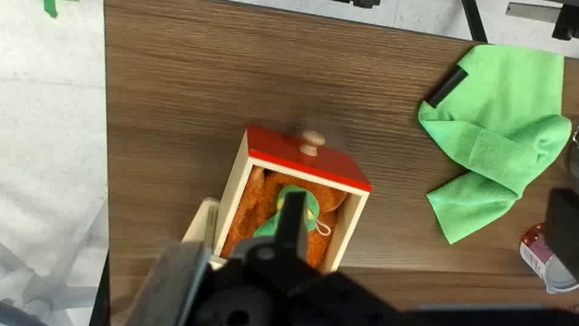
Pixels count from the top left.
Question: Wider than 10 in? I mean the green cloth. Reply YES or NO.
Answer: NO

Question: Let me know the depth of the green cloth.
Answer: 19.2 in

